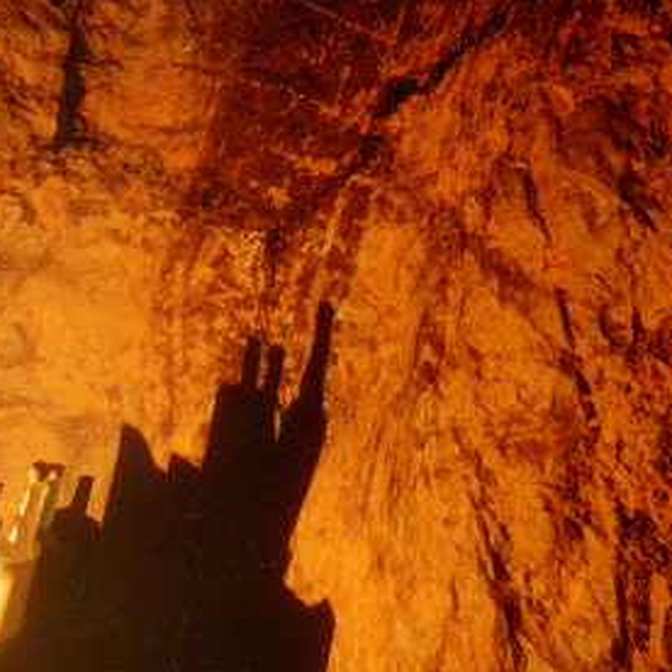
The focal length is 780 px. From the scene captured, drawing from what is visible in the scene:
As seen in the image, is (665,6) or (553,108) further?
(553,108)

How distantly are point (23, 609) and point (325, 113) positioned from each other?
62.7 inches

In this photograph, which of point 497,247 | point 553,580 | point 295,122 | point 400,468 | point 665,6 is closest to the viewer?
point 665,6

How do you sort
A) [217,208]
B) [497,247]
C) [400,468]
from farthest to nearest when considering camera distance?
[217,208] → [400,468] → [497,247]

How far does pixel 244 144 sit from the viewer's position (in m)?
2.78

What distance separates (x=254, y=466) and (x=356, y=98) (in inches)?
50.0

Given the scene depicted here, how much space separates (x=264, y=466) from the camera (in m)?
2.77

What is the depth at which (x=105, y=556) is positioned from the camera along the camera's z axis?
344 centimetres

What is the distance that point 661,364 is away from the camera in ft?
4.48

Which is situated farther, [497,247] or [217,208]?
[217,208]

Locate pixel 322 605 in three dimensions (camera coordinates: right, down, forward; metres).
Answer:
(-0.01, 0.74, 2.45)

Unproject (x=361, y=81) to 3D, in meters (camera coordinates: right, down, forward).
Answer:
(0.09, -0.83, 2.44)

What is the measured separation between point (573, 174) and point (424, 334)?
1.89 feet

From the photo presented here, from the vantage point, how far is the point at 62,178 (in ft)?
10.3

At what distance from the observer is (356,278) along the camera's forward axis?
2.41 meters

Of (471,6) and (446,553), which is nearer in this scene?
(446,553)

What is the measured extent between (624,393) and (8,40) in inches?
98.9

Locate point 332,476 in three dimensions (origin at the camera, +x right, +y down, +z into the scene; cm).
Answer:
(1, 39, 248)

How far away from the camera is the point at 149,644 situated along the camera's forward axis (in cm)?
316

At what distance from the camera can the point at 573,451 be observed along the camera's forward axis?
4.85 ft

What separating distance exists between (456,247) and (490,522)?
0.61 metres

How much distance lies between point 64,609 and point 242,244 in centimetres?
115

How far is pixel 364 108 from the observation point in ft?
7.95
